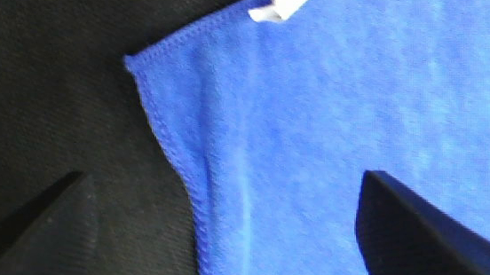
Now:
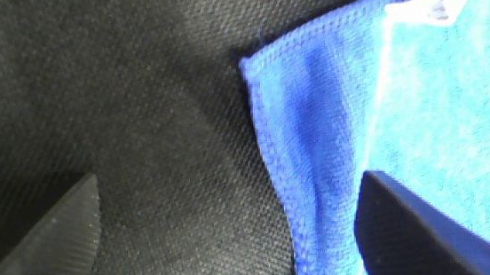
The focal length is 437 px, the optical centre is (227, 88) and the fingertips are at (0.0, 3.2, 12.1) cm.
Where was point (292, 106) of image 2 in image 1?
[178, 93]
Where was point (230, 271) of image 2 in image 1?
[139, 234]
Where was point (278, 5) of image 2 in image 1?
[162, 13]
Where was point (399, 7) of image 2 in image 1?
[259, 11]
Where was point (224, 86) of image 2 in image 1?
[120, 78]
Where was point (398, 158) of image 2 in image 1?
[279, 135]
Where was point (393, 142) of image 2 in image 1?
[272, 121]
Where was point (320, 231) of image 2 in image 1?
[210, 195]
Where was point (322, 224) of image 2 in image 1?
[211, 189]
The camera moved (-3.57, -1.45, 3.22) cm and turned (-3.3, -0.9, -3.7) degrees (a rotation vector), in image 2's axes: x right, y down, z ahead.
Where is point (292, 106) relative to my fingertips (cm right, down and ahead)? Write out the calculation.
Match in image 1: (178, 93)
Lens distortion: small
Without the rotation = (178, 93) rotated by (3.3, 0.9, 3.7) degrees = (185, 65)
Disparity in x = 185 - 292 = -107 px
Pixels from centre = 185 - 227 = -42 px
Depth = (focal length * move right - pixels from centre * move ahead) / disparity = (437 * (-3.57) - (-42) * 3.22) / (-107) = (-1560.09 - (-135.24)) / (-107) = -1424.85 / (-107) = 13.3 cm
Right of the camera = (x - centre x) * depth / focal length = (292 - 227) * 13.3 / 437 = 2.0 cm
Down from the camera = (y - centre y) * depth / focal length = (106 - 88) * 13.3 / 437 = 0.5 cm
Offset = (right, down, depth) - fingertips = (2.0, 0.5, 13.3) - (0.0, 3.2, 12.1) = (2.0, -2.7, 1.2) cm
Between the fingers? no
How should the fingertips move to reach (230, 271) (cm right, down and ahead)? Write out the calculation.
Match in image 1: (139, 234)
Lens distortion: small
Without the rotation = (139, 234) rotated by (3.3, 0.9, 3.7) degrees = (139, 201)
Disparity in x = 139 - 230 = -91 px
Pixels from centre = 139 - 227 = -88 px
Depth = (focal length * move right - pixels from centre * move ahead) / disparity = (437 * (-3.57) - (-88) * 3.22) / (-91) = (-1560.09 - (-283.36)) / (-91) = -1276.73 / (-91) = 14.0 cm
Right of the camera = (x - centre x) * depth / focal length = (230 - 227) * 14.0 / 437 = 0.1 cm
Down from the camera = (y - centre y) * depth / focal length = (271 - 88) * 14.0 / 437 = 5.9 cm
Offset = (right, down, depth) - fingertips = (0.1, 5.9, 14.0) - (0.0, 3.2, 12.1) = (0.1, 2.7, 1.9) cm
Between the fingers? no
